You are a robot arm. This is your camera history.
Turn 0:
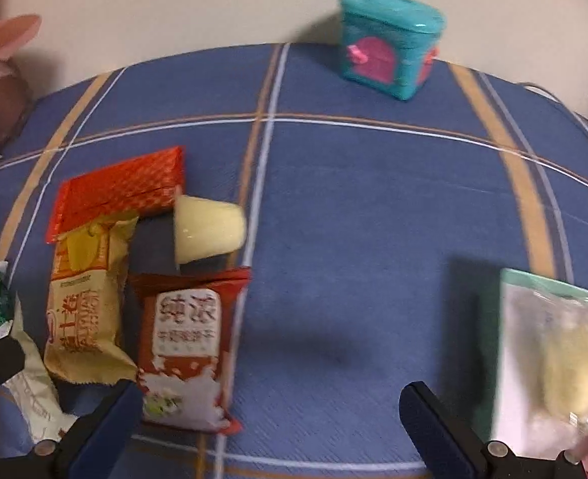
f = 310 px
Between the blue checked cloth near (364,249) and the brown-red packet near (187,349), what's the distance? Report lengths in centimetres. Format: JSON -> {"answer_cm": 10.7}
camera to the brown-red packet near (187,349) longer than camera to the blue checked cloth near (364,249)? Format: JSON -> {"answer": false}
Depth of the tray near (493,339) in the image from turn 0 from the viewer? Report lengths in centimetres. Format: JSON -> {"answer_cm": 12.6}
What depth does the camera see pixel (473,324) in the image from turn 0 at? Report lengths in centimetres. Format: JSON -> {"answer_cm": 14.8}
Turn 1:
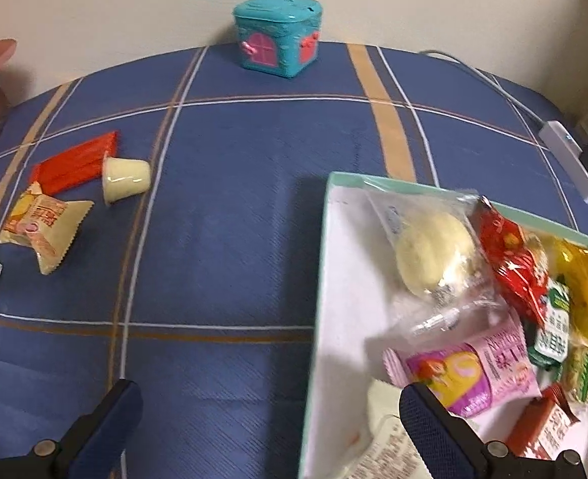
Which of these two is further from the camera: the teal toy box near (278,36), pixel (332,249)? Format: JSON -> {"answer": "teal toy box near (278,36)"}
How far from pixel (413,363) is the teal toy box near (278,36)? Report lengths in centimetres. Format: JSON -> {"answer_cm": 31.4}
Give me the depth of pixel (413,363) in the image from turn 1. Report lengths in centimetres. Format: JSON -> {"answer_cm": 15.4}
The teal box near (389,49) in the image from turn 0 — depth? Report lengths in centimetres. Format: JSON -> {"answer_cm": 20.8}
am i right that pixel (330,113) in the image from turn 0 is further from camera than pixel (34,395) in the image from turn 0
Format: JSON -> {"answer": true}
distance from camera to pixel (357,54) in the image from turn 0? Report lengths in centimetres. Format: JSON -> {"answer_cm": 22.9}
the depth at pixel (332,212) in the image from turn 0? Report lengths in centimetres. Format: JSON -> {"answer_cm": 18.3}
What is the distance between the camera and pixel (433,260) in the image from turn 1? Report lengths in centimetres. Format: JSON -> {"answer_cm": 17.1}
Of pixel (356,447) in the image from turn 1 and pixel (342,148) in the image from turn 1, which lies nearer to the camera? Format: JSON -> {"answer": "pixel (356,447) in the image from turn 1"}
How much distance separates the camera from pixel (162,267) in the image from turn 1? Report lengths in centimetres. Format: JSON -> {"answer_cm": 20.5}
